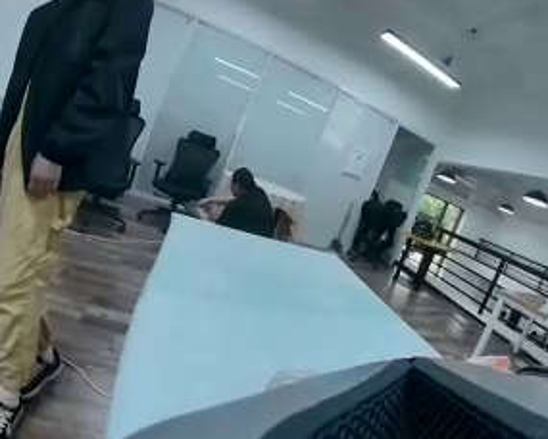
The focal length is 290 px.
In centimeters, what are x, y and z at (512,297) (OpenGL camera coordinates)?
(185.5, -66.8, -174.7)

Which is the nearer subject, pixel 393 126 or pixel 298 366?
pixel 298 366

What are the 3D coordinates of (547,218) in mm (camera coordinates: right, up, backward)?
(5077, 33, -3859)

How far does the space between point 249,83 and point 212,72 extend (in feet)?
1.51

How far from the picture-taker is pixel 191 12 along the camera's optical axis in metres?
3.28

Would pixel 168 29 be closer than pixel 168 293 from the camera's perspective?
No

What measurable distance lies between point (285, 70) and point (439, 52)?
2.25 meters

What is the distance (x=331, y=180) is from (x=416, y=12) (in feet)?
8.39

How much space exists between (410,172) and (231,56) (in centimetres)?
325.3

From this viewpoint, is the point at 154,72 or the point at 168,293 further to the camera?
the point at 154,72

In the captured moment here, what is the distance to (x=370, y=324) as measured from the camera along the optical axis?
0.84 meters

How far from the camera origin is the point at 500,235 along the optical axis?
14.516 feet

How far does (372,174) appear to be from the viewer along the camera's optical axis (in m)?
4.24

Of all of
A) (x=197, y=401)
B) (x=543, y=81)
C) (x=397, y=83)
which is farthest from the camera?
(x=397, y=83)

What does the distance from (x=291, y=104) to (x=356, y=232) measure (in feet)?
6.86

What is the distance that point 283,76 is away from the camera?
12.030 feet

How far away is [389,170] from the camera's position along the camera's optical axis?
14.732ft

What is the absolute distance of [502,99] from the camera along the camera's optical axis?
3.07 meters

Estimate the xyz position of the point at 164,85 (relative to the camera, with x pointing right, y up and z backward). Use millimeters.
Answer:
(-1368, 1526, -3493)

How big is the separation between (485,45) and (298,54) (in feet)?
8.05

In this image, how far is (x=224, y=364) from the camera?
1.791 feet

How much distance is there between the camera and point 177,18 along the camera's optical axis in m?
3.29

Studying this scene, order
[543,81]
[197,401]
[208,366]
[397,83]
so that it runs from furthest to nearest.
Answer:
1. [397,83]
2. [543,81]
3. [208,366]
4. [197,401]
